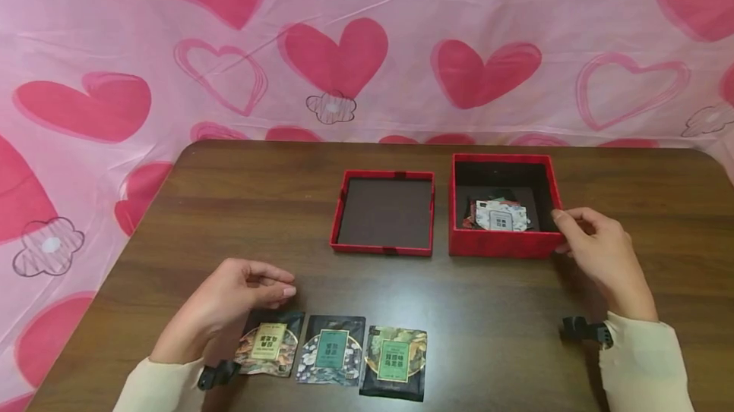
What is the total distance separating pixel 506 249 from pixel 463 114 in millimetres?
262

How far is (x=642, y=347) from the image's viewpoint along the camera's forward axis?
34.0 centimetres

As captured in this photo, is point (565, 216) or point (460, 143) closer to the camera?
point (565, 216)

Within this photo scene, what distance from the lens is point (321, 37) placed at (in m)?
0.483

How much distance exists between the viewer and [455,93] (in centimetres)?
53.8

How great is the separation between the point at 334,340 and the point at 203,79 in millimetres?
512

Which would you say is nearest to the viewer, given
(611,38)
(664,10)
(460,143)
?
(664,10)

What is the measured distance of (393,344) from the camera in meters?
0.479

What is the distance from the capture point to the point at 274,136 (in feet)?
2.327

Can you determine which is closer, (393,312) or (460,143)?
(393,312)

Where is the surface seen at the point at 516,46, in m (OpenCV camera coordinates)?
(0.204, -0.243, 0.449)

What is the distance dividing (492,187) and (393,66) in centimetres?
27.7

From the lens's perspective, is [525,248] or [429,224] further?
[429,224]

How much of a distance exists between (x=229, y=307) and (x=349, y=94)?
386 mm

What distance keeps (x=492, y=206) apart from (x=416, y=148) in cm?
21.1

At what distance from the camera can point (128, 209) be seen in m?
0.659

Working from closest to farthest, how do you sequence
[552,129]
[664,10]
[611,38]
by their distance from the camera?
[664,10] → [611,38] → [552,129]

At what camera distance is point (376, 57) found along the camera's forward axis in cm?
49.9

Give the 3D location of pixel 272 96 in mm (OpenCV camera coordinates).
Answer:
(-159, -209, 604)

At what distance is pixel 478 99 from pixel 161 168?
0.596 meters

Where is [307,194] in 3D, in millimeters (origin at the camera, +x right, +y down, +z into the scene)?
(-103, -24, 639)

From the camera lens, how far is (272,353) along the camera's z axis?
0.490 meters

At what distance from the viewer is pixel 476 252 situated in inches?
20.14
